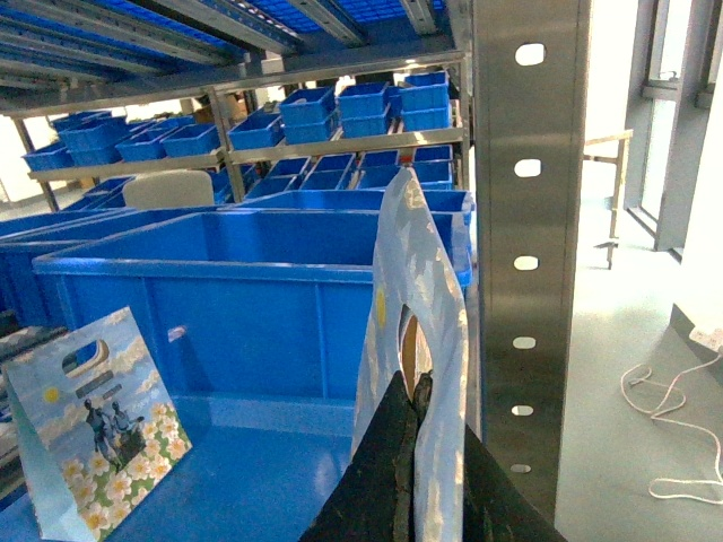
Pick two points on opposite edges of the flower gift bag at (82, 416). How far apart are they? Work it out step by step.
Physical span ≈ 15.6 cm
Edge pixels: (49, 342), (127, 514)
Span in the image = √((127 - 49)² + (514 - 342)²) = 189 px
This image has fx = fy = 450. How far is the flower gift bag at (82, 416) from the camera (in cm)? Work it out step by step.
Depth = focal length × physical span / span in the image = 450 × 15.6 / 189 = 37.1 cm
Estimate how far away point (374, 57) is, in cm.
87.4
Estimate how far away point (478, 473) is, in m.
0.070
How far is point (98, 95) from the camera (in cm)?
100.4
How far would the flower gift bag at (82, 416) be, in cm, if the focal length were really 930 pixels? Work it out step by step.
Depth = focal length × physical span / span in the image = 930 × 15.6 / 189 = 76.8 cm
